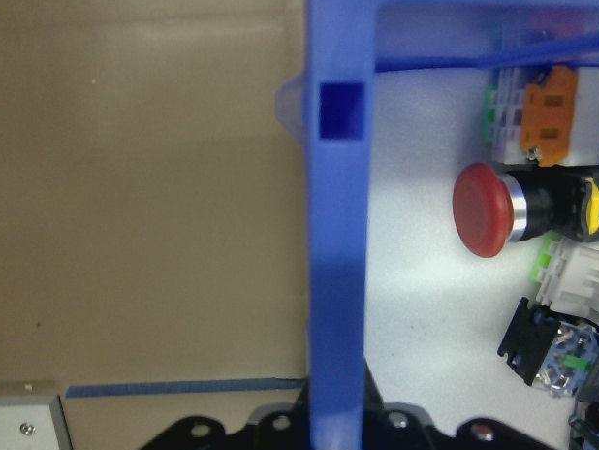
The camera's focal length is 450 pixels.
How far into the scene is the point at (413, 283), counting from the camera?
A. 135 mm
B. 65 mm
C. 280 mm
C
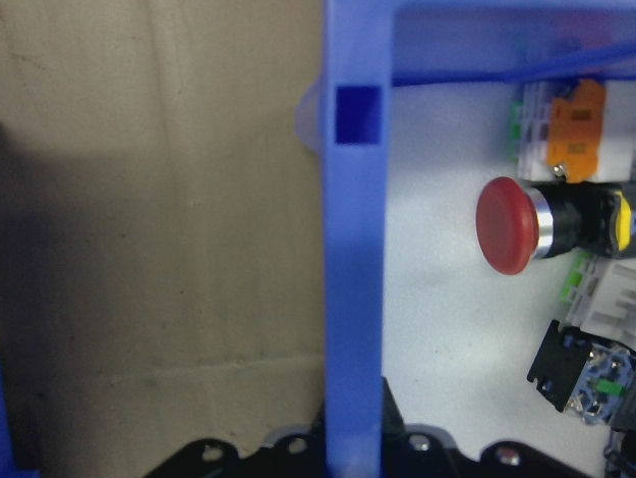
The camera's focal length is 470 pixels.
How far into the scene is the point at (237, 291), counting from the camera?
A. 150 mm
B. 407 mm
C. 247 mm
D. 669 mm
C
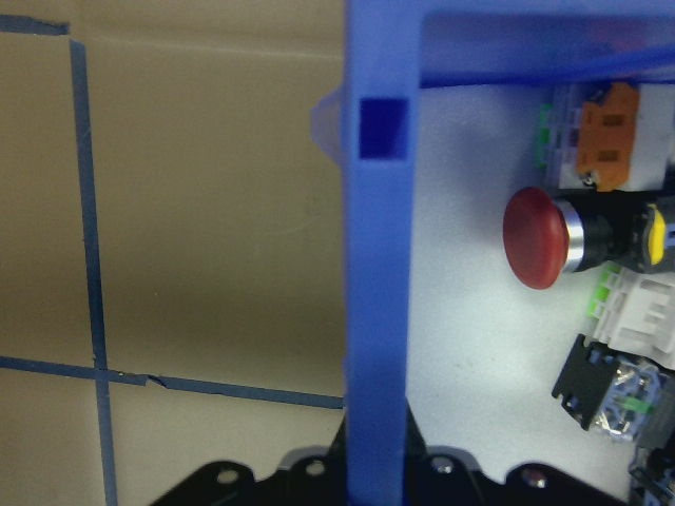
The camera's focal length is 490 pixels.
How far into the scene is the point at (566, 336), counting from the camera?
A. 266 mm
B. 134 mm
A
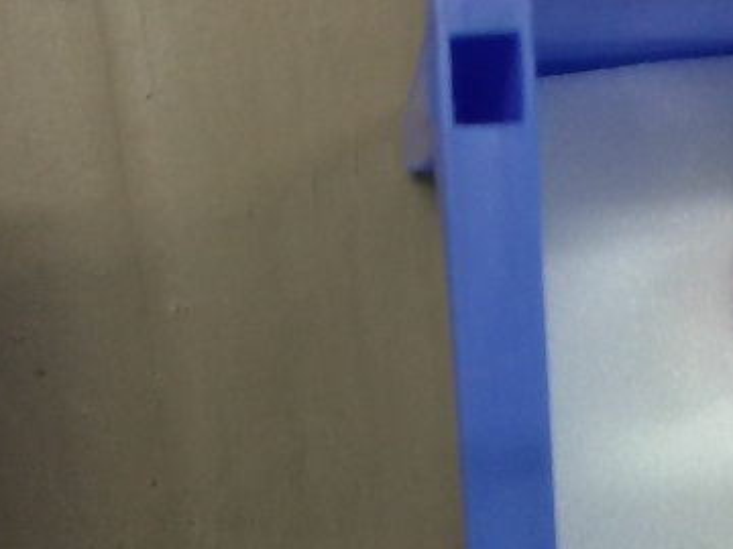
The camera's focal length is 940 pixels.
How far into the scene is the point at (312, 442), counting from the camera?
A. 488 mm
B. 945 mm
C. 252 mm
C
